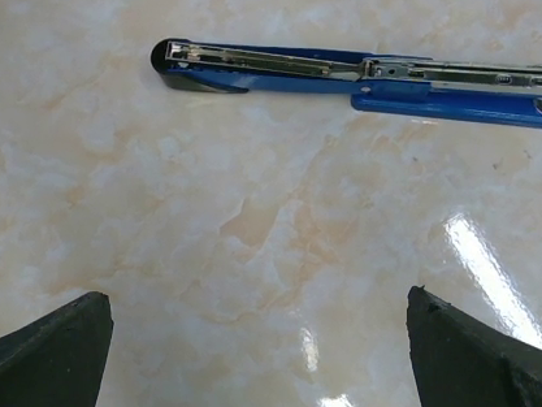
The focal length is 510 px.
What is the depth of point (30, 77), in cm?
37.0
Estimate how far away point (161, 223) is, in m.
0.345
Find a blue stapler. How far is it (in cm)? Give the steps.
Position in the image: (538, 95)
Edges: (365, 109), (369, 53)
Apparent size = sqrt((369 - 365)**2 + (109 - 53)**2) = 56 px
True size ~ 3.6 cm
Depth = focal length * true size / apparent size = 510 * 3.6 / 56 = 32.8 cm
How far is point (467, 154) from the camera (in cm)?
34.2
